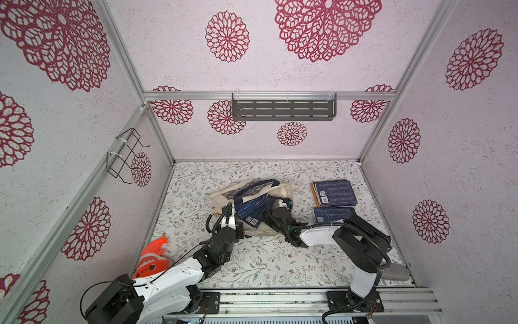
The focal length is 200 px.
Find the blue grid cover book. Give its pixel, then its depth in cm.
(340, 192), 101.4 cm
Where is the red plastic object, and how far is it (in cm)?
(152, 262), 76.6 cm
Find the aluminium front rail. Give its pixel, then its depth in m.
(275, 303), 0.770 m
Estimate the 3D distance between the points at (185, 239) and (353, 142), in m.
1.059
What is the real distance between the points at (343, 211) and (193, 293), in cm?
74.7
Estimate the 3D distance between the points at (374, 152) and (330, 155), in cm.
24.3
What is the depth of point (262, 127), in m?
1.104
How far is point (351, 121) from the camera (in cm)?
108.2
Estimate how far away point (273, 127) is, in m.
1.110
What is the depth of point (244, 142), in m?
1.178
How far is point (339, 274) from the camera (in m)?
0.824
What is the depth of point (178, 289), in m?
0.537
